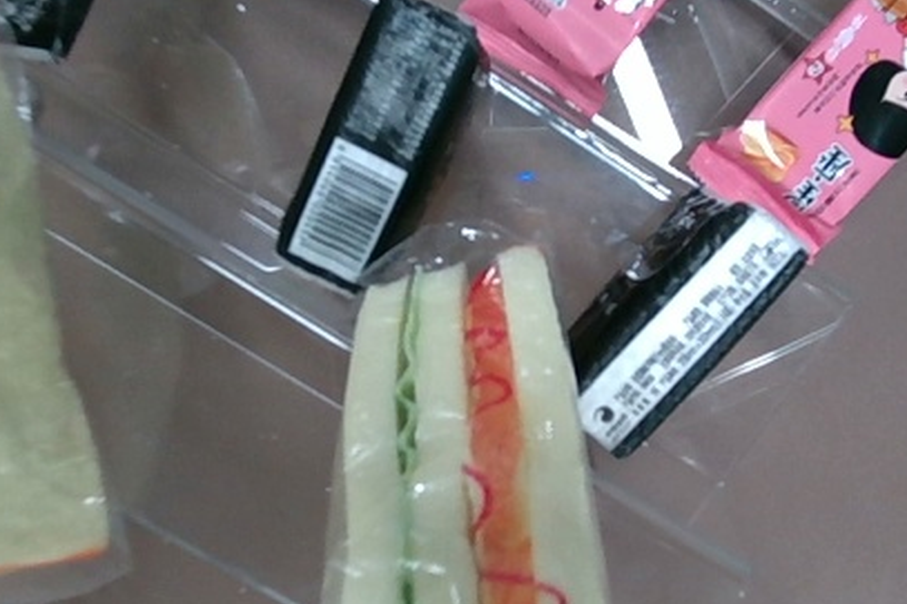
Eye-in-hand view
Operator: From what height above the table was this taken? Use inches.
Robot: 14.3
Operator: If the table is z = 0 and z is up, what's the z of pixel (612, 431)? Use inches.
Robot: 5.5
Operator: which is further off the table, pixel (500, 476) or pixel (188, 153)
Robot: pixel (500, 476)
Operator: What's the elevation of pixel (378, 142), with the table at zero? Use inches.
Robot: 5.6
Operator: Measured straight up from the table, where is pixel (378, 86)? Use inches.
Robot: 5.6
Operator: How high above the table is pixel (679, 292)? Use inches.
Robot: 5.6
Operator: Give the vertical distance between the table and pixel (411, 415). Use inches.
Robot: 7.2
